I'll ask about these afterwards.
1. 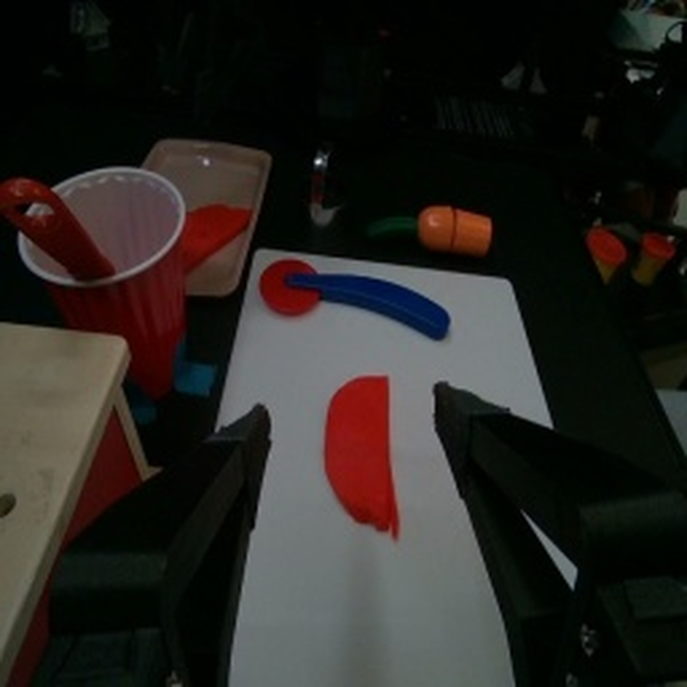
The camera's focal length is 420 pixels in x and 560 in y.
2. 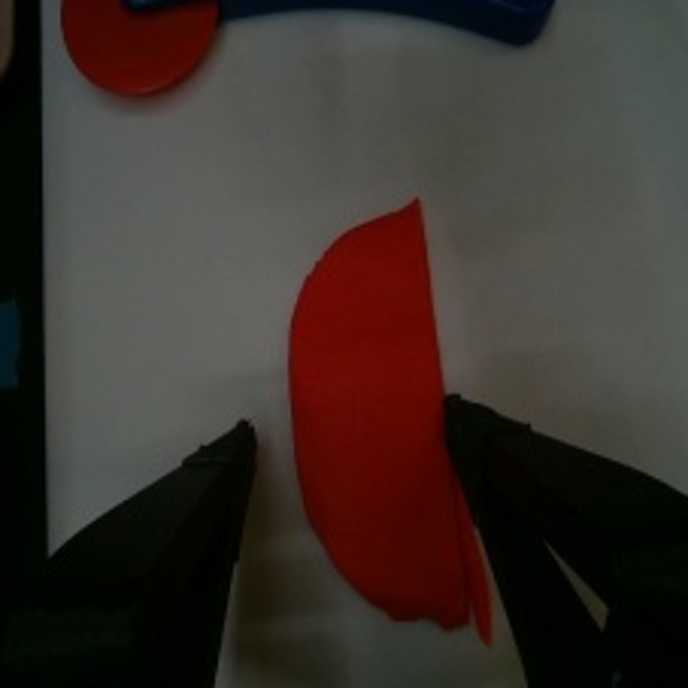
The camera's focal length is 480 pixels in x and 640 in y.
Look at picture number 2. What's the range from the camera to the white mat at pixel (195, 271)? I'd estimate 174 millimetres.
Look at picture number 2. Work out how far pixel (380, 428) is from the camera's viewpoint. 153 millimetres or so.
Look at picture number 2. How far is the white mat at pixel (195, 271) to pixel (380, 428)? My estimate is 80 millimetres.
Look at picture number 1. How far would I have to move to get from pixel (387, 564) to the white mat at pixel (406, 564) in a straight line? roughly 13 millimetres
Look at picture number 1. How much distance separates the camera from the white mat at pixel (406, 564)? Close to 286 millimetres.
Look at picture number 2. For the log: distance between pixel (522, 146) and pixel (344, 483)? ~114 millimetres
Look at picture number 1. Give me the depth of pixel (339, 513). Looks like 301 millimetres.
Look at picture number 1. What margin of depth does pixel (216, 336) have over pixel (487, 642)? Approximately 112 millimetres.
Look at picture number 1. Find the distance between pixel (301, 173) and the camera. About 528 millimetres.
